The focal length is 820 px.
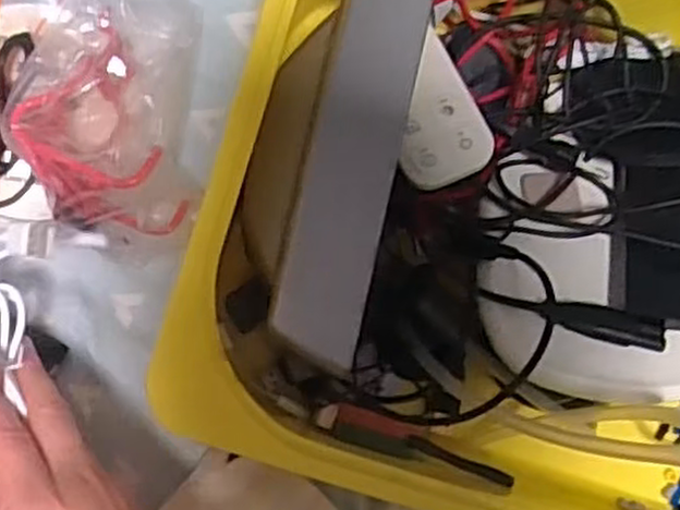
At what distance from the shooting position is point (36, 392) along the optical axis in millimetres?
347

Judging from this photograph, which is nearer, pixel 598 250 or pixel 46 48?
pixel 46 48

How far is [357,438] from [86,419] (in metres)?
0.143

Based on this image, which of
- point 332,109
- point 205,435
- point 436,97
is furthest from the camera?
point 436,97

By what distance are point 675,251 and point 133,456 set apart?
0.296m

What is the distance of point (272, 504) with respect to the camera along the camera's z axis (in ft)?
1.383

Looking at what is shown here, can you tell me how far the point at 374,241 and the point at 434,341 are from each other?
3.82 inches

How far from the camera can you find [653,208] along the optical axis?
0.451 m

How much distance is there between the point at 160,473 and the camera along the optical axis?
422 mm

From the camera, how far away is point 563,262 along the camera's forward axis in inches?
17.51

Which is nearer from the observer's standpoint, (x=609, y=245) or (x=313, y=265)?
(x=313, y=265)

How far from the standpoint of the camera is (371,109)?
38.5 cm

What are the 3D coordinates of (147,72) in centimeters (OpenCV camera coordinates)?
(-10.6, -10.0, 45.2)

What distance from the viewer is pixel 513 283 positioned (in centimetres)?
43.9

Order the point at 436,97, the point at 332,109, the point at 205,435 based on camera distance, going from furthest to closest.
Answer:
the point at 436,97
the point at 332,109
the point at 205,435

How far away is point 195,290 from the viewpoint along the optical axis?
36.1cm

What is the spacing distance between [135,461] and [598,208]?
0.281 meters

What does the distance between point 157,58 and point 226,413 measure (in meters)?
0.207

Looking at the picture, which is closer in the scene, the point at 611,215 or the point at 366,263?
the point at 366,263

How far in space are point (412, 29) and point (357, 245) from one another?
10.4 centimetres

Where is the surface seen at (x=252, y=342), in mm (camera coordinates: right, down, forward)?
(-49, 49, 451)

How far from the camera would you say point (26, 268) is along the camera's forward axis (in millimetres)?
423

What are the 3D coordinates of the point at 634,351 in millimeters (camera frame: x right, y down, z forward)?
(147, 49, 429)
